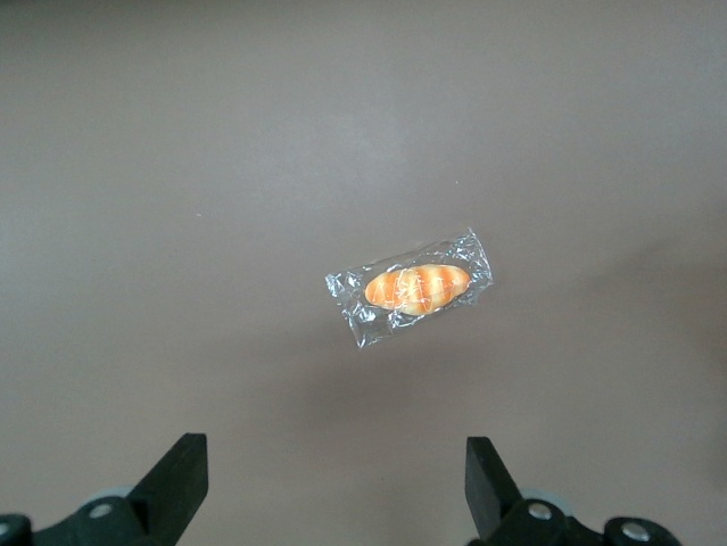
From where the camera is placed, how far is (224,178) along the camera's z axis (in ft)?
1.84

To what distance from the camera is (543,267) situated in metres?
0.58

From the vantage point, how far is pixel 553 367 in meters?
0.59

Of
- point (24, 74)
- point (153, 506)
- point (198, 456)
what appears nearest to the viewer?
point (153, 506)

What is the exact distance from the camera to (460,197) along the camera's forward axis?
0.57 meters

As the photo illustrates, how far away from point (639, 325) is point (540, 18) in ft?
1.37

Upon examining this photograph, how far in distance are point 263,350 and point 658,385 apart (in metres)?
0.54

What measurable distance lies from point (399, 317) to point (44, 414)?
19.54 inches

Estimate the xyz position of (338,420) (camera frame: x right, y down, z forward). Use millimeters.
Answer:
(-34, 200, 597)

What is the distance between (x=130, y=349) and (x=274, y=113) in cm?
36.3

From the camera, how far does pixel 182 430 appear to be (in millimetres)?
597

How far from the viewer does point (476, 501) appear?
0.13 metres

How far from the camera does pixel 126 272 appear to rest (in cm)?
57.4

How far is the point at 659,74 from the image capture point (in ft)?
1.81

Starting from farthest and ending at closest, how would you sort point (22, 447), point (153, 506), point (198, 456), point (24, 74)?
point (22, 447), point (24, 74), point (198, 456), point (153, 506)

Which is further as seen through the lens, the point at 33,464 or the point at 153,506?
the point at 33,464

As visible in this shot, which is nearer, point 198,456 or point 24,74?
point 198,456

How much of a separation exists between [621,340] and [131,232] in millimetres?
665

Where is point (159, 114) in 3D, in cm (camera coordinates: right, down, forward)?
(-25.4, -19.8, 55.2)

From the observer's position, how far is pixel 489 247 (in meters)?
0.57

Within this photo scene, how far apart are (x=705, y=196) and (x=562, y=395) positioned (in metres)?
0.32

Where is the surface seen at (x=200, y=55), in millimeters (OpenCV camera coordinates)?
(-200, -268, 544)
